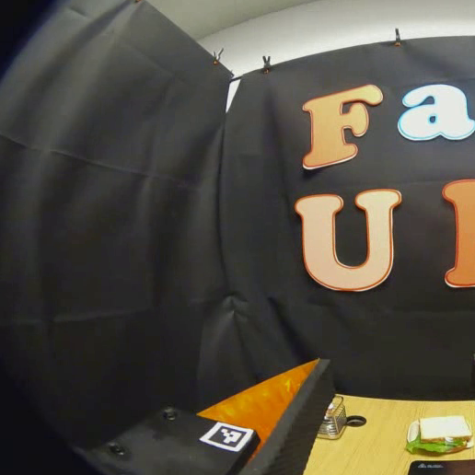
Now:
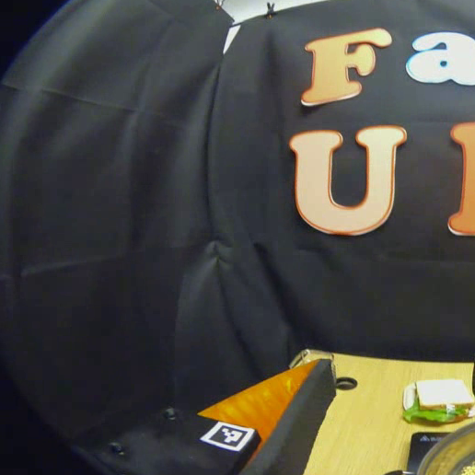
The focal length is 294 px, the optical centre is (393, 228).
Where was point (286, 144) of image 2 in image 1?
[292, 207]
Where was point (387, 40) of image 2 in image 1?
[378, 97]
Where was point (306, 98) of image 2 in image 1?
[307, 162]
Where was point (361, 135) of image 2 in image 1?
[359, 199]
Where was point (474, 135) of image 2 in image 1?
[464, 193]
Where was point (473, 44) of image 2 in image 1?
[460, 95]
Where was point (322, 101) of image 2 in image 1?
[322, 165]
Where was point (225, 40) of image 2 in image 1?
[226, 96]
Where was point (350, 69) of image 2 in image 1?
[345, 130]
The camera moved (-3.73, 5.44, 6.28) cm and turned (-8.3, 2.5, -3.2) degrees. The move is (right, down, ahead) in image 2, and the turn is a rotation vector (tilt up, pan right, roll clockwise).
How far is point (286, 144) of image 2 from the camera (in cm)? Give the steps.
Same point in image 1: (292, 207)
Lens distortion: too large to triangulate
Depth by eye ≈ 82.3 cm
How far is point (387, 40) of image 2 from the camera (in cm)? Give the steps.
Same point in image 1: (378, 97)
Lens distortion: too large to triangulate
Depth by eye ≈ 78.2 cm
